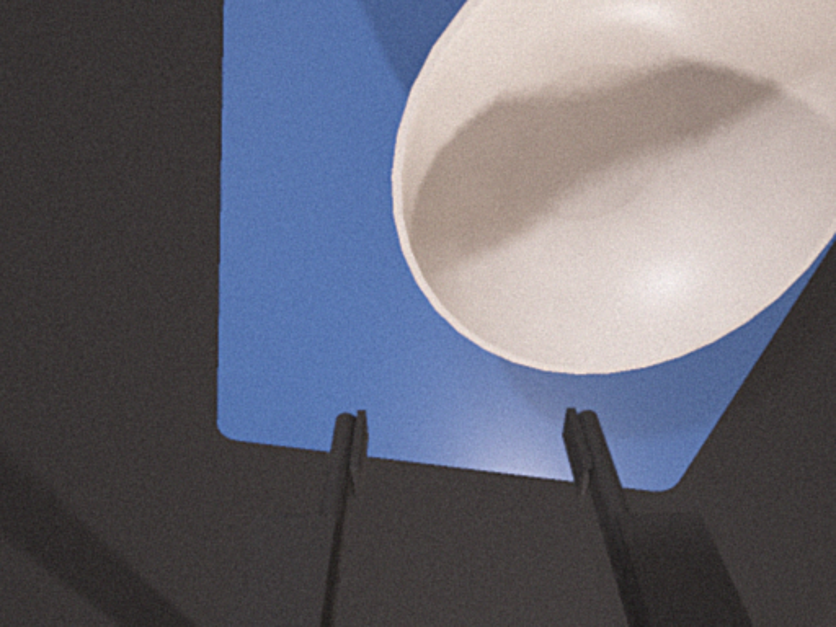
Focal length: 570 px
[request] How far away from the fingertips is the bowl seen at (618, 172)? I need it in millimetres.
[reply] That's about 159 mm.
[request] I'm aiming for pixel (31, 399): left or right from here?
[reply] From what I can see, left.
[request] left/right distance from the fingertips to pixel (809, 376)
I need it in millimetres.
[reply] About 201 mm right.
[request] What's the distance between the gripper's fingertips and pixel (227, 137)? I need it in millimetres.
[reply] About 168 mm straight-line.
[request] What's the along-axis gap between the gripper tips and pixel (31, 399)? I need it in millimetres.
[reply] Close to 132 mm.
